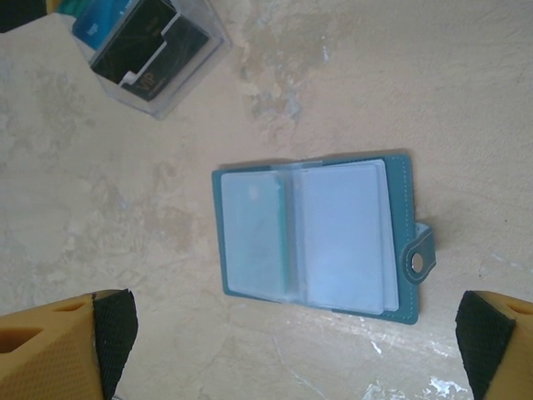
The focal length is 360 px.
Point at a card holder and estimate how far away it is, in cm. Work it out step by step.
Pixel: (323, 234)
Edges: (318, 160), (331, 309)
Size in the image = sqrt((331 - 318)^2 + (309 - 160)^2) = 150 px
Actual size ≈ 10.2 cm
Depth = focal length * actual size / size in the image = 360 * 10.2 / 150 = 24.5 cm
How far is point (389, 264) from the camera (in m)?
0.224
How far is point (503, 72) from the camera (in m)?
0.195
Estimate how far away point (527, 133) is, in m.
0.190
